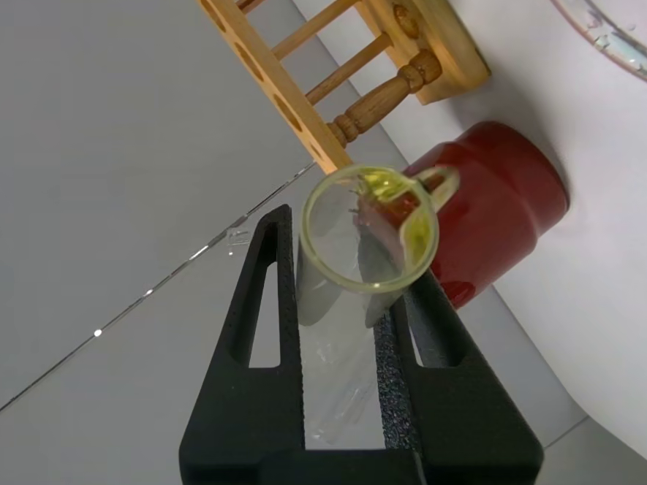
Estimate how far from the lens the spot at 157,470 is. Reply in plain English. 469 mm.
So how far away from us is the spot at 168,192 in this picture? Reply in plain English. Estimated at 424 mm.
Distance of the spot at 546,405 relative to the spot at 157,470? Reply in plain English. Around 422 mm.
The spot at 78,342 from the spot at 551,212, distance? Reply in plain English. 410 mm
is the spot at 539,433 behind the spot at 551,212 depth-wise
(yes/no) yes
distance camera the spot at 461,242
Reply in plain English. Maybe 234 mm.
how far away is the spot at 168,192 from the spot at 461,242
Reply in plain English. I get 286 mm.
